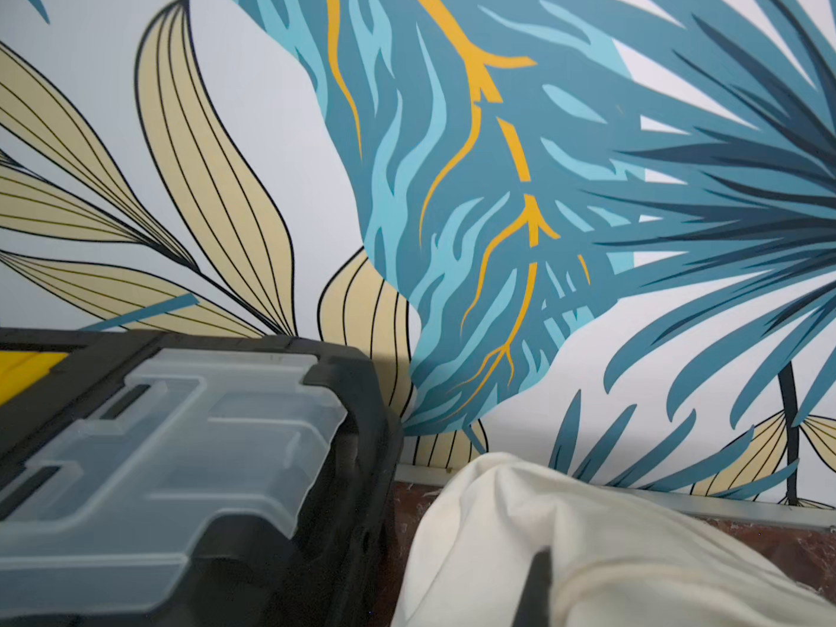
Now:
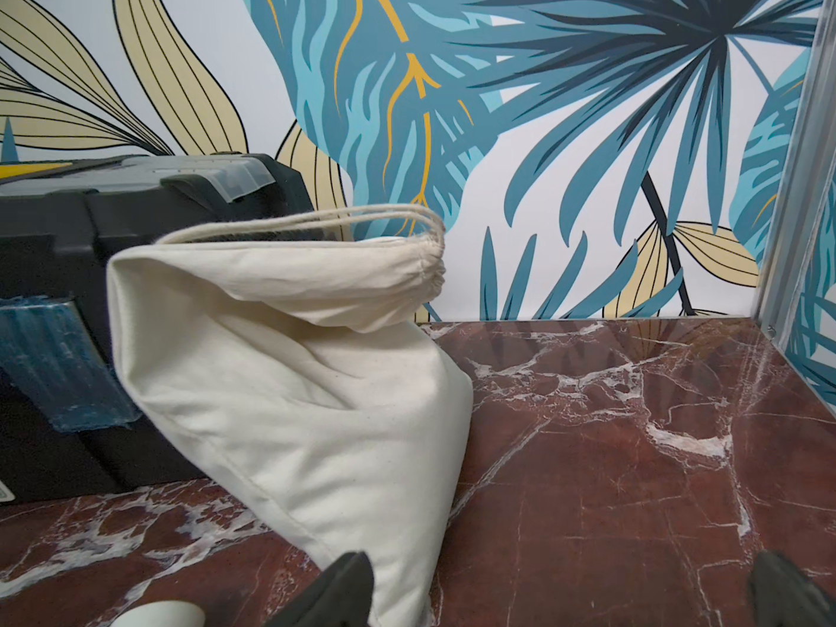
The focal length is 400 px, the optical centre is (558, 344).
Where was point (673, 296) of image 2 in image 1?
[779, 483]
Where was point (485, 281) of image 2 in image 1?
[562, 441]
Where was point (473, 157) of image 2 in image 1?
[580, 317]
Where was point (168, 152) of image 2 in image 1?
[190, 261]
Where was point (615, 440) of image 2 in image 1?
out of view
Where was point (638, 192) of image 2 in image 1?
[772, 380]
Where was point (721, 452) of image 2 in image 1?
out of view
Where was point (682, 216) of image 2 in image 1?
[817, 410]
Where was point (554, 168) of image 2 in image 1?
[677, 342]
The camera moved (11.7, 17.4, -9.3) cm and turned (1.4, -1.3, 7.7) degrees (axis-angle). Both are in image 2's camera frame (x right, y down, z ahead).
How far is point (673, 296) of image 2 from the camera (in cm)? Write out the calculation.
In image 1: (779, 483)
Lens distortion: small, but non-square pixels can throw off triangulation
Depth by eye ≈ 51.6 cm
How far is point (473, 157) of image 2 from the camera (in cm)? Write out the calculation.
In image 1: (580, 317)
Lens distortion: small, but non-square pixels can throw off triangulation
Depth by eye ≈ 43.6 cm
